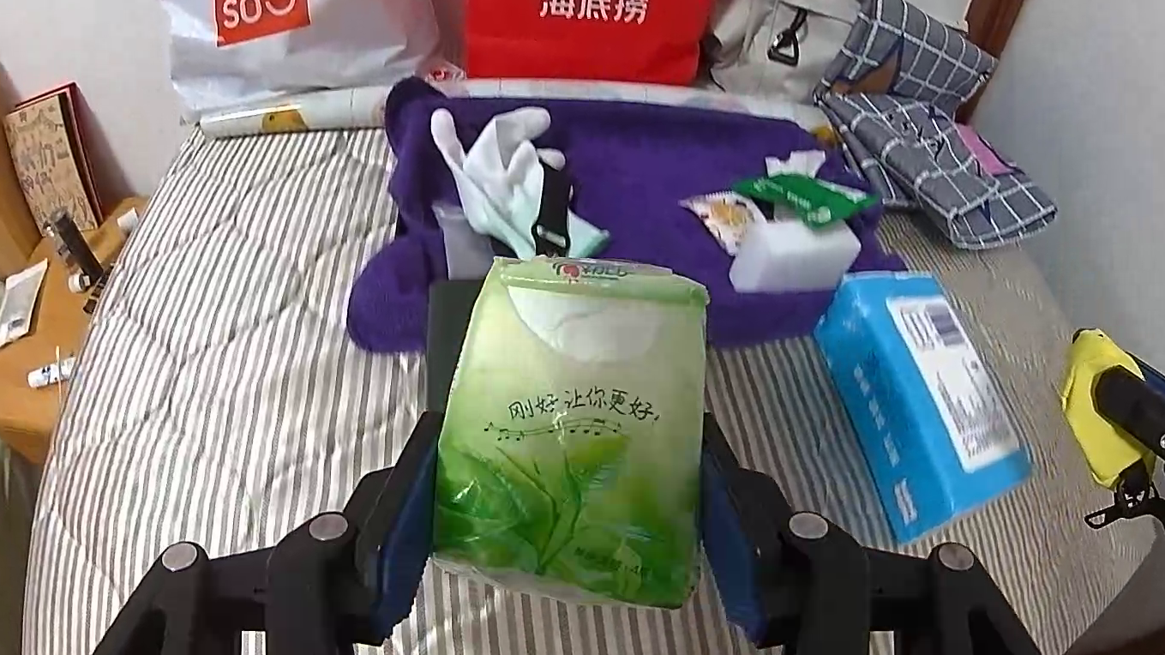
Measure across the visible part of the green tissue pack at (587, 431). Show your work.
True size ≈ 5.4 cm
Endpoints: (443, 424), (702, 437)
Apparent size = √((702 - 443)² + (437 - 424)²) = 259 px
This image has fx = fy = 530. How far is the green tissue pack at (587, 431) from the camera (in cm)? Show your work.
Distance from the camera = focal length · true size / apparent size = 530 · 5.4 / 259 = 11.1 cm
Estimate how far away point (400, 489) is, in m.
0.087
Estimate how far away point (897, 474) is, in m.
0.235
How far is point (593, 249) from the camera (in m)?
0.333
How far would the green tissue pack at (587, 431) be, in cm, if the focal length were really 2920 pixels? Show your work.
Distance from the camera = focal length · true size / apparent size = 2920 · 5.4 / 259 = 60.9 cm
